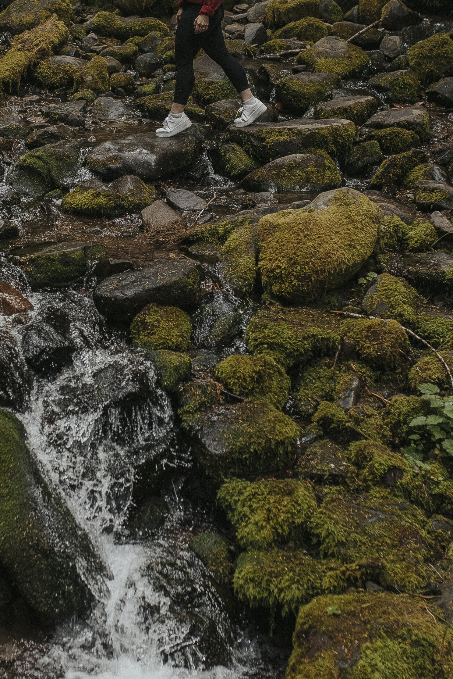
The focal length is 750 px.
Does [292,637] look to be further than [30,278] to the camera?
No

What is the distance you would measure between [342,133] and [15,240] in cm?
346

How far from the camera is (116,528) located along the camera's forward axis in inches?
183

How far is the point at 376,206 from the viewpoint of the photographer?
247 inches

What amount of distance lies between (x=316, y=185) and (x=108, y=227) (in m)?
2.06

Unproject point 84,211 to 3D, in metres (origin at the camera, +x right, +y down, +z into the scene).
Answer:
(-1.32, -1.19, 6.77)

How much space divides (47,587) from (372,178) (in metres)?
4.90

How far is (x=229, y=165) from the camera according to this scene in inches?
291

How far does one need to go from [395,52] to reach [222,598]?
7.47 m

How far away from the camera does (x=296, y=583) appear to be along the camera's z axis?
410 cm

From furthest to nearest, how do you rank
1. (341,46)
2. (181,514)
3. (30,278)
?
1. (341,46)
2. (30,278)
3. (181,514)

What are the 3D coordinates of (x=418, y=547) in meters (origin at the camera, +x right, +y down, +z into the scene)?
(0.97, 1.05, 4.15)

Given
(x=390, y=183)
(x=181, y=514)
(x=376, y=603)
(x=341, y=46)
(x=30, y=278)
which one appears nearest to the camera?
(x=376, y=603)

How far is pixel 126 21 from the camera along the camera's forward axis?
9.71 metres

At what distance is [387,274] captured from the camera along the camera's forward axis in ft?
19.3

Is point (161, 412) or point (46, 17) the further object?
point (46, 17)

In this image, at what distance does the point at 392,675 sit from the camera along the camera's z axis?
3506mm

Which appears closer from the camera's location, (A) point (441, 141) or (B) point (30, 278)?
(B) point (30, 278)

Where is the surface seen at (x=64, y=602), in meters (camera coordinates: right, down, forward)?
(-0.88, 1.40, 4.15)

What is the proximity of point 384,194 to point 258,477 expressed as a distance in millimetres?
3535

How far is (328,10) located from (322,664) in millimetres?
8845

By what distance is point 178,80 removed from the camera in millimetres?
7475

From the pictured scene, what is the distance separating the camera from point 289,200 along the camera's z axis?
697 centimetres
